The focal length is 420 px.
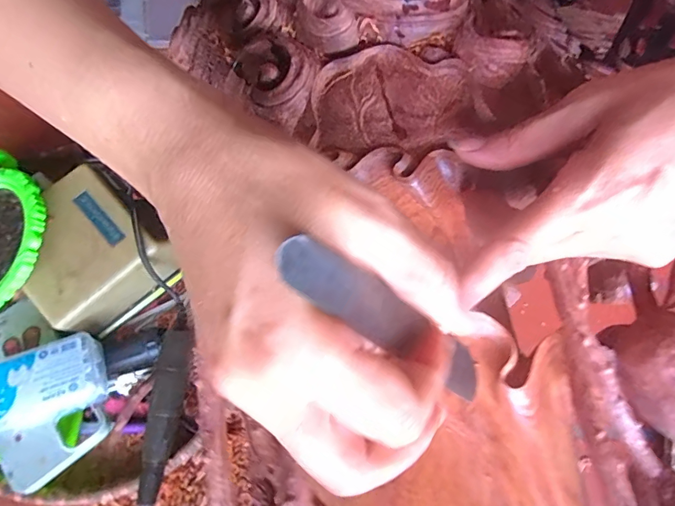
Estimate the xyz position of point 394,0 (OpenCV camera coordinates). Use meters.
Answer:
(0.034, -0.148, 0.245)

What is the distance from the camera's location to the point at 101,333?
1.342 ft

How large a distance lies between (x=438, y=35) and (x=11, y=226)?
0.369 m

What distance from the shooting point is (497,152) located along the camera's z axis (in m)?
0.192

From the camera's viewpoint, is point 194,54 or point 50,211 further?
point 50,211

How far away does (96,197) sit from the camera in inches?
15.12

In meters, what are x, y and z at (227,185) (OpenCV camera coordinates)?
(-0.031, -0.019, 0.119)

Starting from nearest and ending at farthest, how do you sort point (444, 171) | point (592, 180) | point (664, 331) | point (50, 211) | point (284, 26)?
point (592, 180), point (664, 331), point (444, 171), point (284, 26), point (50, 211)

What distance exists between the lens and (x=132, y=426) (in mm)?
391

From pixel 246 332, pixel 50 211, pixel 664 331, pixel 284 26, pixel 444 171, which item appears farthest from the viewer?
pixel 50 211

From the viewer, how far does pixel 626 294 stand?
0.795 feet

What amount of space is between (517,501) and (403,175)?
0.160 metres

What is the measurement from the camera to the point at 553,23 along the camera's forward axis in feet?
0.898

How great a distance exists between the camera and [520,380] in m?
0.187

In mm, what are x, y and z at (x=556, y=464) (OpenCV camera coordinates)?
(99, 95, 185)

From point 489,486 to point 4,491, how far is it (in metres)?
0.410

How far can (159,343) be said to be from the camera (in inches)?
15.61

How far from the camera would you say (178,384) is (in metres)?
0.384

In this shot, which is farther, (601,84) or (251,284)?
(601,84)

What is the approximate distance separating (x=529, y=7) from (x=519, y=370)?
235mm

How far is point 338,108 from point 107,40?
0.397 ft

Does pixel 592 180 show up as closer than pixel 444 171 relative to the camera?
Yes

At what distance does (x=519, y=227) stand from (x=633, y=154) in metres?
0.047
